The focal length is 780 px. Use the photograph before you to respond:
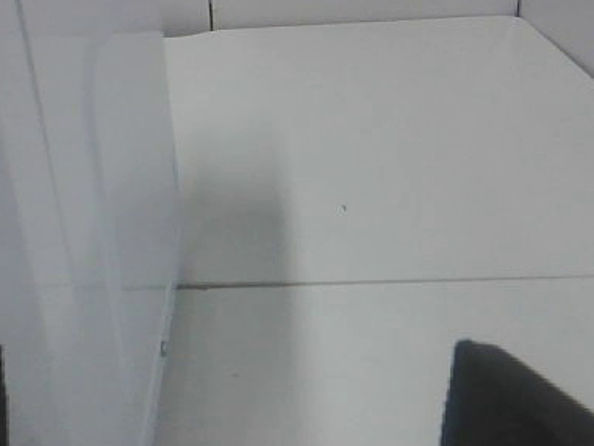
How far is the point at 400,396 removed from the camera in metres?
0.42

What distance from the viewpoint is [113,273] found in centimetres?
29.6

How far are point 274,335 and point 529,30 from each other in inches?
26.15

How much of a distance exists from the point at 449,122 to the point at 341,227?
21.6cm

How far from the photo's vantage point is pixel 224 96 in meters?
0.81

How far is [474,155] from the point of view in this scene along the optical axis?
67.1cm

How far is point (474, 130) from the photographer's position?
2.348 feet

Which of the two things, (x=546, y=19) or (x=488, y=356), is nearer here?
(x=488, y=356)

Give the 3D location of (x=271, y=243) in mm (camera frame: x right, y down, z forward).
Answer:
(-18, 14, 551)

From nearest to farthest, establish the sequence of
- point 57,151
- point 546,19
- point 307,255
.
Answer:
point 57,151, point 307,255, point 546,19

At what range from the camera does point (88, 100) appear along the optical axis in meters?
0.27

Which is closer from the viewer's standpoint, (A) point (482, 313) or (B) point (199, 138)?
(A) point (482, 313)

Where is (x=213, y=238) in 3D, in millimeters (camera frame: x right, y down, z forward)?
(-60, 11, 558)

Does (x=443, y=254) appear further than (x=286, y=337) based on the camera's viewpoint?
Yes

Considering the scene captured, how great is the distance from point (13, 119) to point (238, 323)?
30.1 centimetres

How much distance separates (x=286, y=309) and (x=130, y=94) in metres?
0.19

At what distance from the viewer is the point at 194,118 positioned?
755 millimetres

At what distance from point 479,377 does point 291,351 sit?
1.138 ft

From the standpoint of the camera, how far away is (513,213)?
58.4cm

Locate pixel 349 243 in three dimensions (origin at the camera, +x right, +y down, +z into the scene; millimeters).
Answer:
(36, 14, 550)

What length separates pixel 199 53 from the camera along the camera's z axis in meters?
0.93

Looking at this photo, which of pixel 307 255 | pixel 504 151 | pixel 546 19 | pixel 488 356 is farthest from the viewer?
pixel 546 19

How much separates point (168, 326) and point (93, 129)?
7.54 inches
